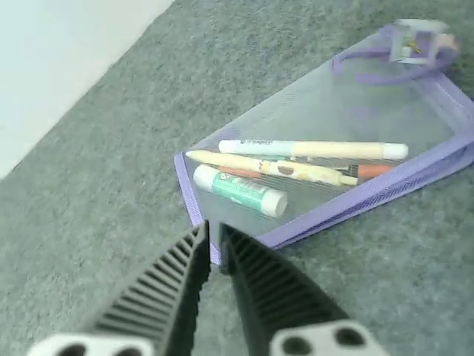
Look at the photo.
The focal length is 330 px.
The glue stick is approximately 2.1 centimeters in width.
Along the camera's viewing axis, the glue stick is 26.3 centimeters out.
